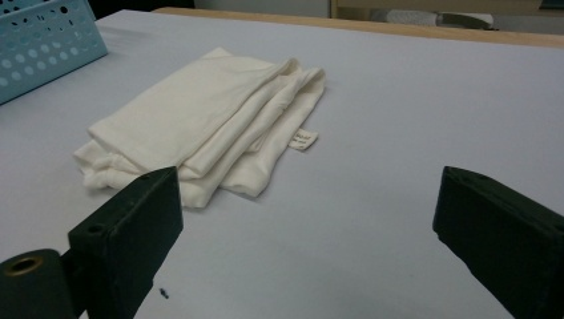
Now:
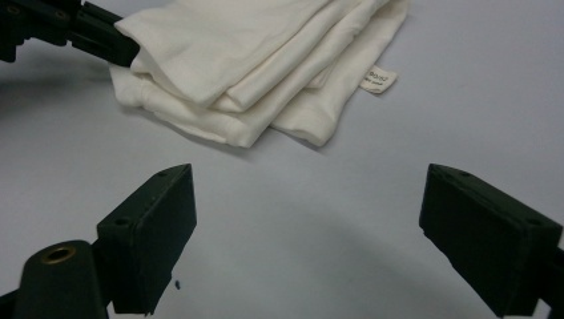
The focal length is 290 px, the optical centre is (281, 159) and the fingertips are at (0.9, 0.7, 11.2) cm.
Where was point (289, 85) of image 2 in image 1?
[232, 152]
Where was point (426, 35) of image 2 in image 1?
[341, 102]
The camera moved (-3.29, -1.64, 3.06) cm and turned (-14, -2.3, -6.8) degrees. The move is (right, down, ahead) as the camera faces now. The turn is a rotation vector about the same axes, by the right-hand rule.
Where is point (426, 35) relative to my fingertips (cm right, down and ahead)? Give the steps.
Match in image 1: (341, 102)
Lens distortion: small
Corrected for the turn = (341, 102) rotated by (14, 2.3, 6.8) degrees = (370, 31)
Shift in x = 370 − 426 = -56 px
Pixels from centre = 370 − 281 = 89 px
Depth = (focal length × move right − pixels from centre × move ahead) ÷ shift = (290 × (-3.29) − 89 × 3.06) ÷ (-56) = (-954.1 − 272.34) ÷ (-56) = -1226.44 ÷ (-56) = 21.9 cm
Right of the camera = (x − centre x) × depth ÷ focal length = (426 − 281) × 21.9 ÷ 290 = 10.9 cm
Down from the camera = (y − centre y) × depth ÷ focal length = (35 − 159) × 21.9 ÷ 290 = -9.4 cm
Offset = (right, down, depth) − fingertips = (10.9, -9.4, 21.9) − (0.9, 0.7, 11.2) = (10.0, -10.1, 10.7) cm
Is that point where the fingertips would close? no
